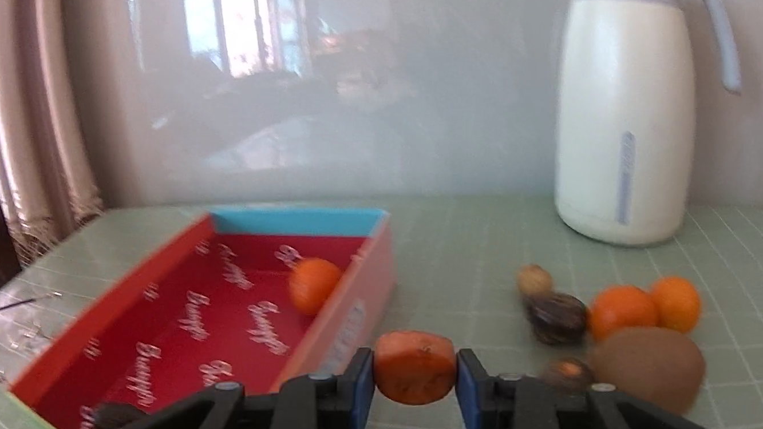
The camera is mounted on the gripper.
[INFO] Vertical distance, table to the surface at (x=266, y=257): 0.6 in
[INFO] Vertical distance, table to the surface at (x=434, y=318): 0.0 in
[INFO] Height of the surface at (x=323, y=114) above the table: 3.7 in
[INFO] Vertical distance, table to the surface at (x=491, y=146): 1.9 in
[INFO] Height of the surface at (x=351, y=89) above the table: 4.7 in
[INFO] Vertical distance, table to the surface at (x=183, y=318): 0.0 in
